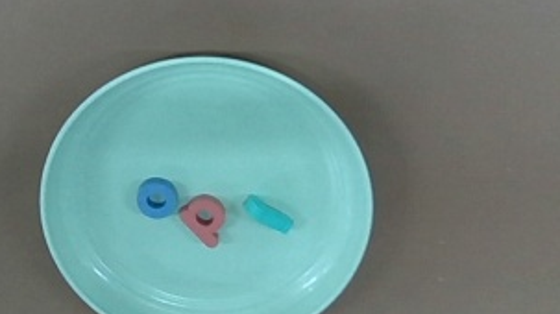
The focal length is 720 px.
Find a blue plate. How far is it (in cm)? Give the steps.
Pixel: (224, 128)
Edges: (41, 203), (372, 203)
Span in the image = 372 - 41 = 331 px
True span ~ 19.6 cm
Distance from the camera = focal length * true span / span in the image = 720 * 19.6 / 331 = 42.6 cm
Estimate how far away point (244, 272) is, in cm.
46.4
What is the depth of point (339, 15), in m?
0.41
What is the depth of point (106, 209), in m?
0.45
